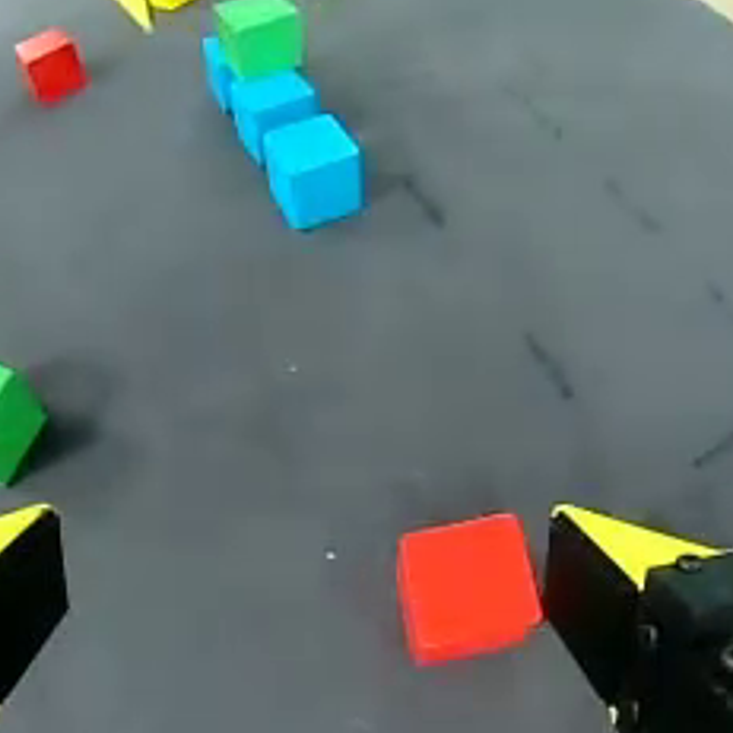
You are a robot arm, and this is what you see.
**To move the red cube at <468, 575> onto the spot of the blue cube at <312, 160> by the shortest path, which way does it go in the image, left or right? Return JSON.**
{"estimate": "left"}

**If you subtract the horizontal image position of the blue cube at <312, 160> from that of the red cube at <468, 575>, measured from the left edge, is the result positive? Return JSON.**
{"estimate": "yes"}

